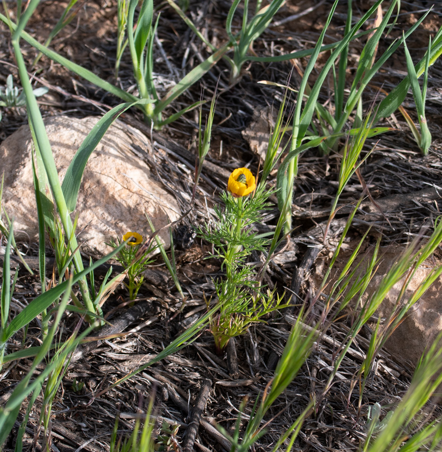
Query: What's the distance between the green leaf at (49, 298) and the small plant sprout at (234, 258)? Roughly is fine.
Result: 12cm
Query: What is the longest dimension of the small plant sprout at (234, 258)? Roughly is fine.
Result: 12cm
